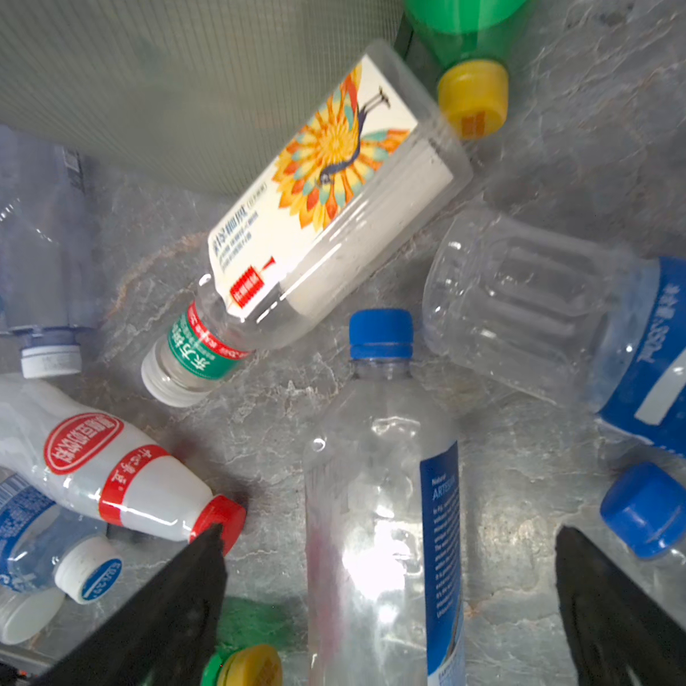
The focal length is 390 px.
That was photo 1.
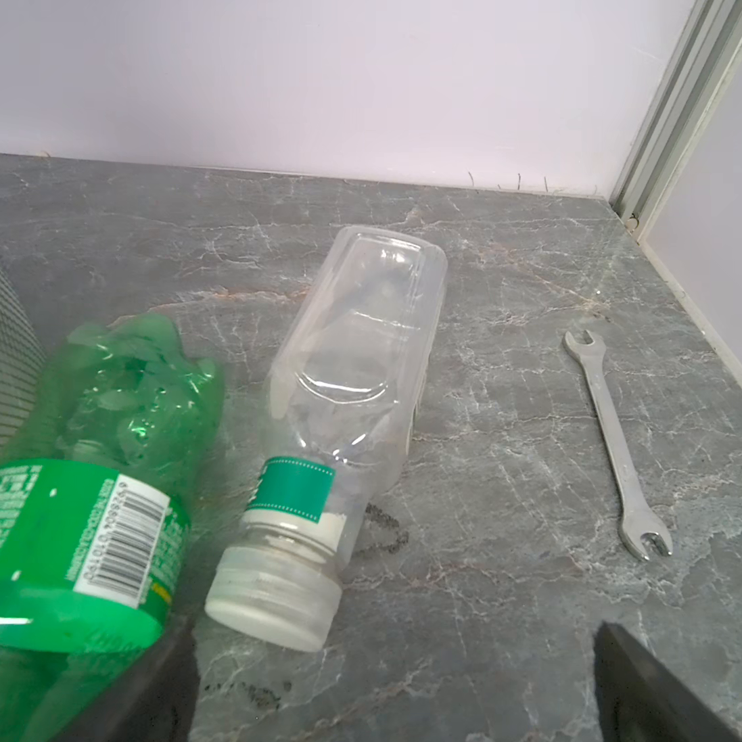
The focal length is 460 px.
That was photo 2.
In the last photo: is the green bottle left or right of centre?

Left.

